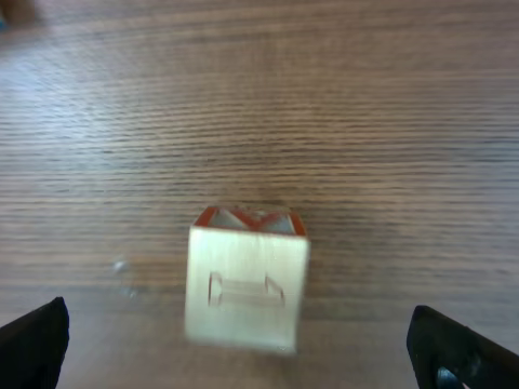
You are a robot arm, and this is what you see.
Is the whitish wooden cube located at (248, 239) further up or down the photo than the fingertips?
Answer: up
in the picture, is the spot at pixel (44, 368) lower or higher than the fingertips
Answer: lower
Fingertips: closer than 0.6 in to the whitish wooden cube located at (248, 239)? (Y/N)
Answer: N
